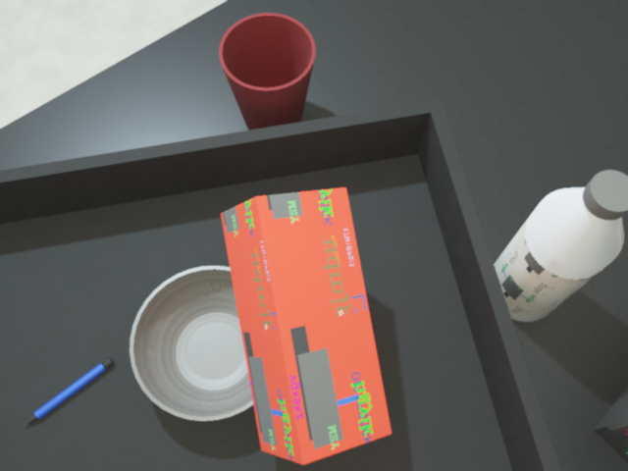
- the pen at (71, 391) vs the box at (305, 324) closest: The box.
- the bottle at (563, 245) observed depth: 44.4 cm.
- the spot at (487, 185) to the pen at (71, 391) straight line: 42.3 cm.
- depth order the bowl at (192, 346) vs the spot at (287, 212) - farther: The bowl at (192, 346).
